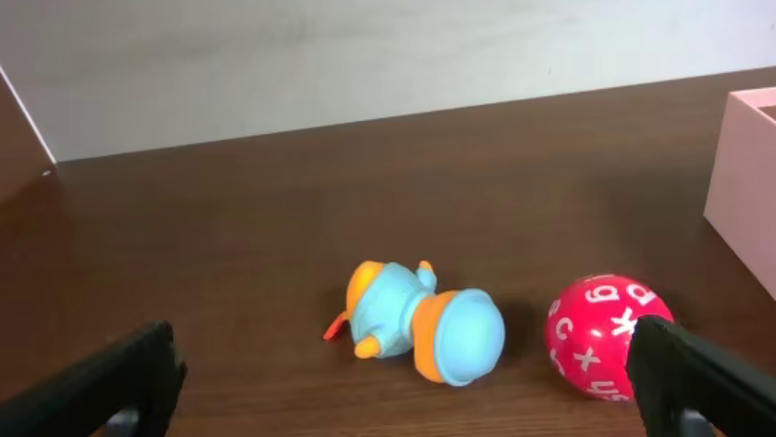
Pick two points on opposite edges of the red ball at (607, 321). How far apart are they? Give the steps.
Physical size ≈ 6.1 cm
Edges: (575, 385), (629, 278)
Size in pixels = √((629 - 575)² + (385 - 278)²) = 120 px
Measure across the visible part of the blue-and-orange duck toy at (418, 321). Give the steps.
Physical size ≈ 10.2 cm
Edges: (348, 288), (496, 358)
Size in pixels = √((496 - 348)² + (358 - 288)²) = 164 px
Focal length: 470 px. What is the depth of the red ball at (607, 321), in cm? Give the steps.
Distance = focal length · physical size / size in pixels = 470 · 6.1 / 120 = 23.9 cm
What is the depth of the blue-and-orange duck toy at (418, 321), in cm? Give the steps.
Distance = focal length · physical size / size in pixels = 470 · 10.2 / 164 = 29.2 cm
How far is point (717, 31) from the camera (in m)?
0.566
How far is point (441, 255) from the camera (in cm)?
37.3
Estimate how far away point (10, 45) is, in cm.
59.3
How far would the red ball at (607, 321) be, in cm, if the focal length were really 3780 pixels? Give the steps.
Distance = focal length · physical size / size in pixels = 3780 · 6.1 / 120 = 192.2 cm
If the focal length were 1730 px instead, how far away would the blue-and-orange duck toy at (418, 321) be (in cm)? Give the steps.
Distance = focal length · physical size / size in pixels = 1730 · 10.2 / 164 = 107.6 cm
